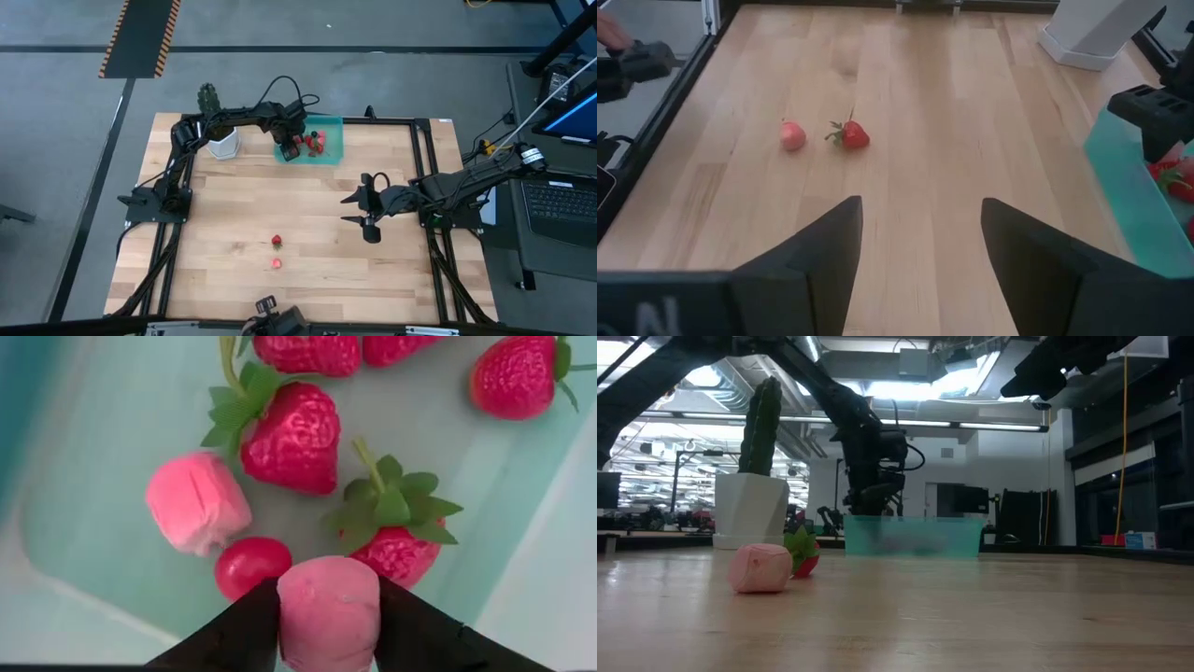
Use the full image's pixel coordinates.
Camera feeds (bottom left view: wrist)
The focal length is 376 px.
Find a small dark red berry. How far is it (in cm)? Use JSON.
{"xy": [252, 565], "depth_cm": 11.3}
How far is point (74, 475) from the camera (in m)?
0.136
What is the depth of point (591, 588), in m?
0.135
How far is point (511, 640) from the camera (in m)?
0.136
